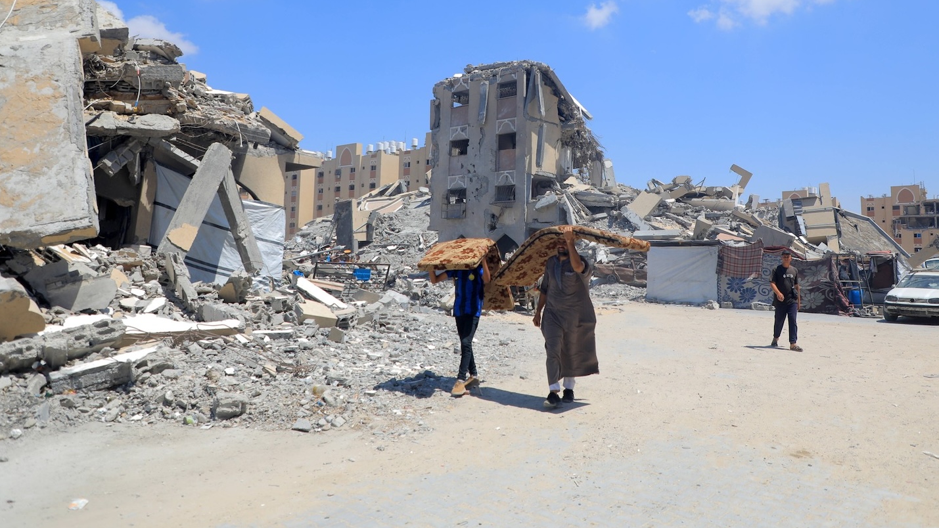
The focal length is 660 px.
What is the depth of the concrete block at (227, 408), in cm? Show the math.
Edge pixels: (211, 406), (247, 406)
True size: about 31.1 cm
Apparent size = 247 - 211 = 36 px
Depth = focal length * true size / apparent size = 660 * 31.1 / 36 = 570.2 cm
